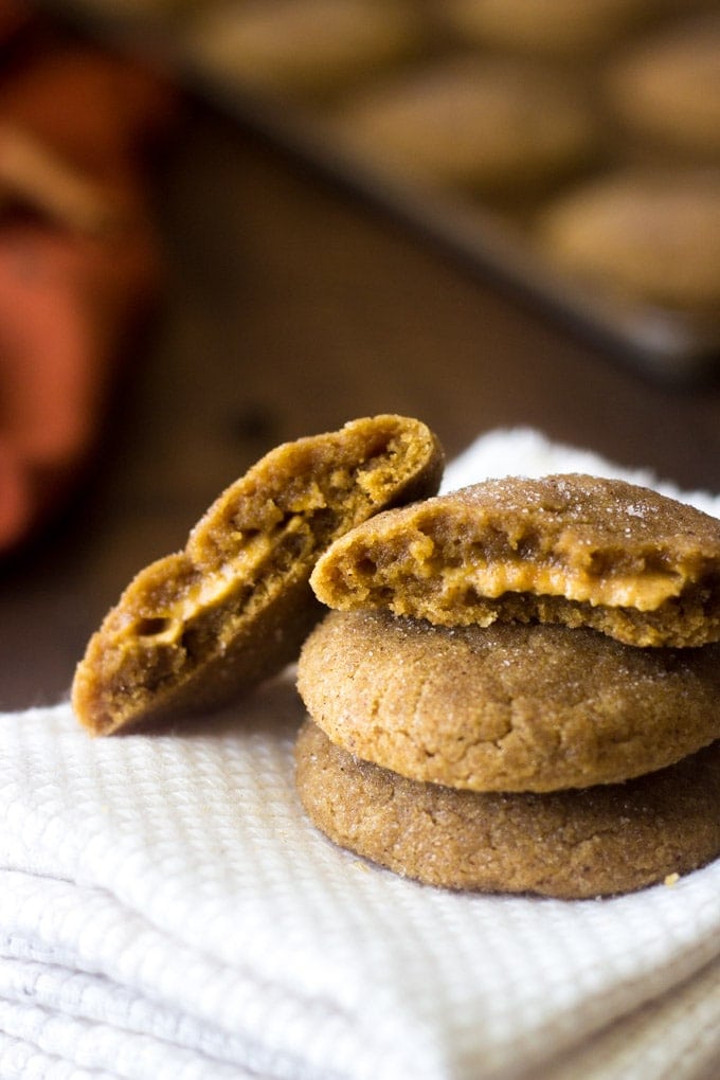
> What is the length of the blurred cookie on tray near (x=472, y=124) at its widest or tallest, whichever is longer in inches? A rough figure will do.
3
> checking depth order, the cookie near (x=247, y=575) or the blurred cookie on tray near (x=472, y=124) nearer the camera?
cookie
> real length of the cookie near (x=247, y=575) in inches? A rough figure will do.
3
